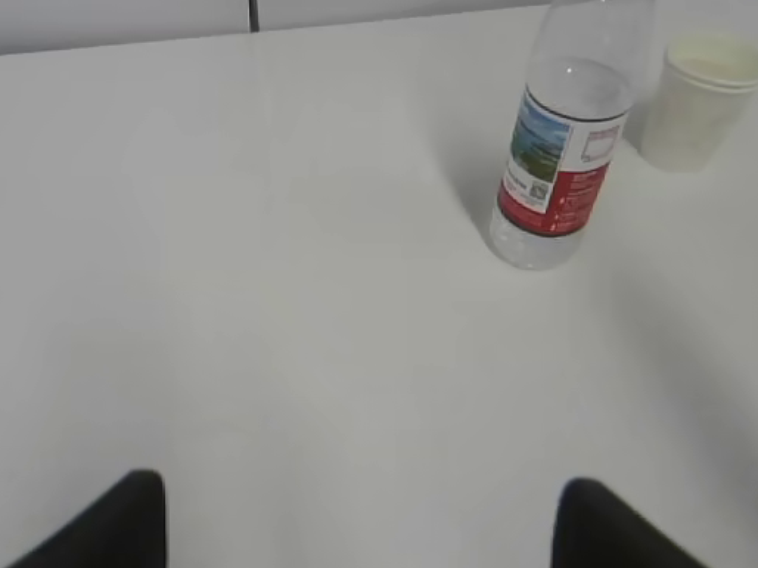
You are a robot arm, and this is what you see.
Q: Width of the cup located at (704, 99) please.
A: 6.1 cm
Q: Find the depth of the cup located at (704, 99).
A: 50.6 cm
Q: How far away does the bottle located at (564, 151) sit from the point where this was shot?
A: 40.7 cm
